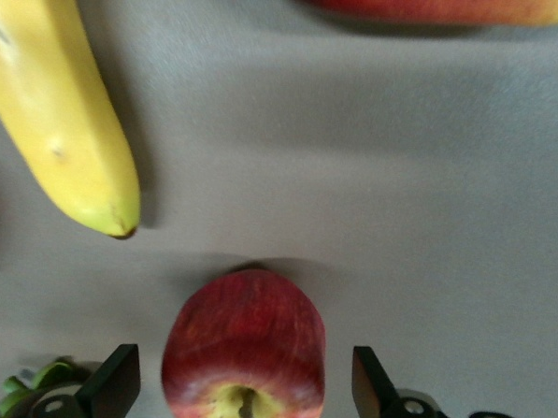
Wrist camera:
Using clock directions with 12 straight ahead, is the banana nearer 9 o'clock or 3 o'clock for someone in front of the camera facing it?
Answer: 3 o'clock
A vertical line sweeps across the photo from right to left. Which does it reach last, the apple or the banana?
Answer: the banana
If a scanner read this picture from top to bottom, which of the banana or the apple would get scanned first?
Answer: the banana
